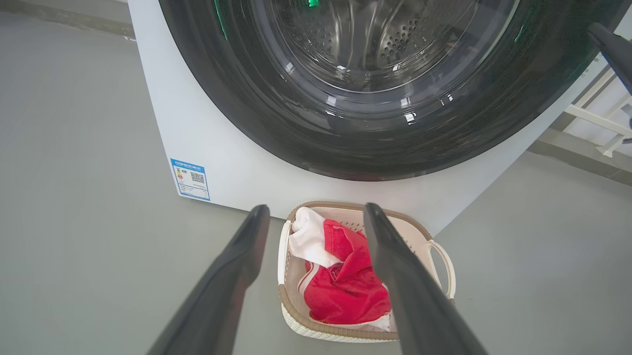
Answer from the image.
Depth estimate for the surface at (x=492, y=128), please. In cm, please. 31.5
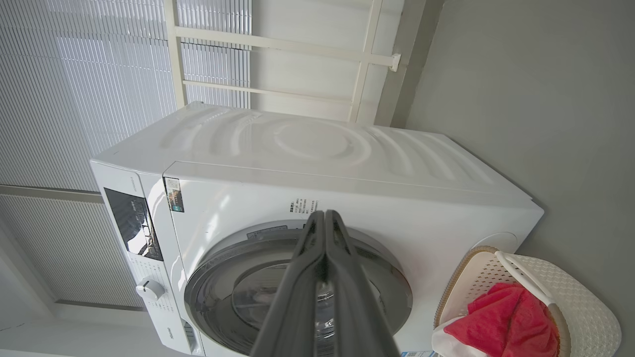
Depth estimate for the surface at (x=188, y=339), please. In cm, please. 65.9
